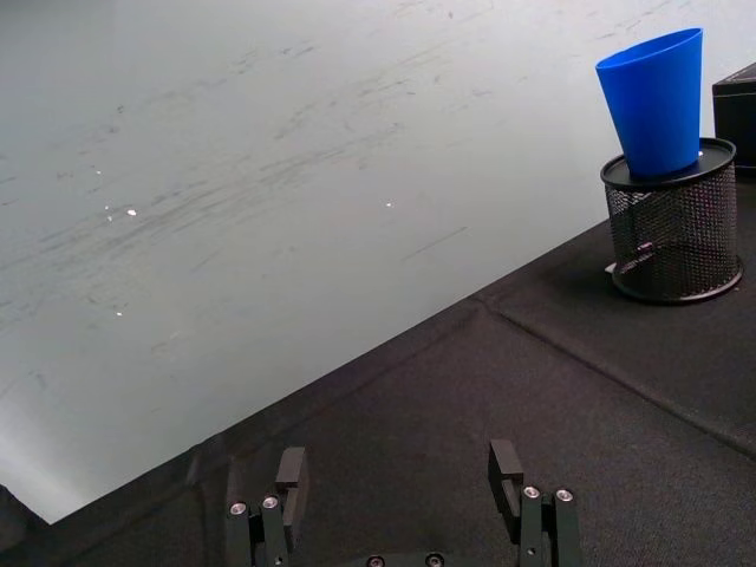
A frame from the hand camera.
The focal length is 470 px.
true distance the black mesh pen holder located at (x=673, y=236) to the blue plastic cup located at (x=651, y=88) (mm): 103
